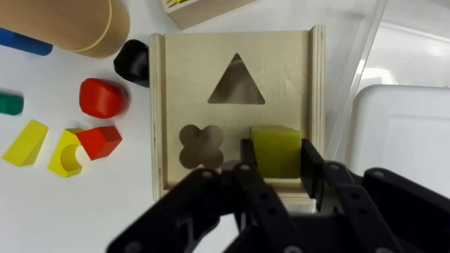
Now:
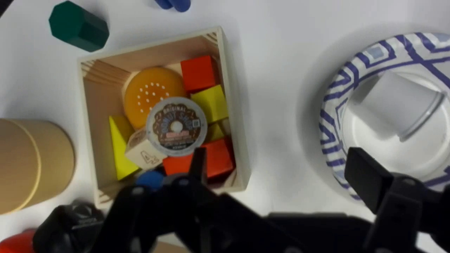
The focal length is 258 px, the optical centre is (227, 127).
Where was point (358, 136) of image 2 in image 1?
out of view
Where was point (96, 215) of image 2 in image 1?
hidden
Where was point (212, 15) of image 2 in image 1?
out of view
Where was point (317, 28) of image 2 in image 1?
out of view
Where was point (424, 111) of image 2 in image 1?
out of view
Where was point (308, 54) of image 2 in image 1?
out of view
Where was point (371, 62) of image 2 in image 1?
out of view
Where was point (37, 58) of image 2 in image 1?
out of view
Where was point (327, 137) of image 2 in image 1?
out of view
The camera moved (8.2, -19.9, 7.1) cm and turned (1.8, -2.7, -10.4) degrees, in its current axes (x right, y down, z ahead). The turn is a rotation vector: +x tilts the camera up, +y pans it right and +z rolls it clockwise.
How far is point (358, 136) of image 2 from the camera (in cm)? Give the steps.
Match in image 1: out of view, so can't triangulate
Estimated depth ≈ 24.4 cm
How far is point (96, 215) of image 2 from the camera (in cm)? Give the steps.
Match in image 1: hidden, so can't triangulate
Estimated depth ≈ 28.0 cm
